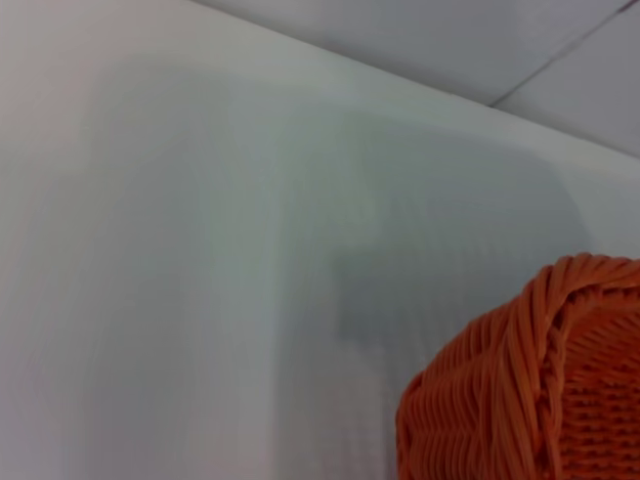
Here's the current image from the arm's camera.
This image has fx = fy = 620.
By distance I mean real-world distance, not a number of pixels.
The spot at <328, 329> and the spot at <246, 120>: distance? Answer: 119 millimetres
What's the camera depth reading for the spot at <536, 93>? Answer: 449 millimetres
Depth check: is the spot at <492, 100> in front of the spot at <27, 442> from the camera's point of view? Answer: nope
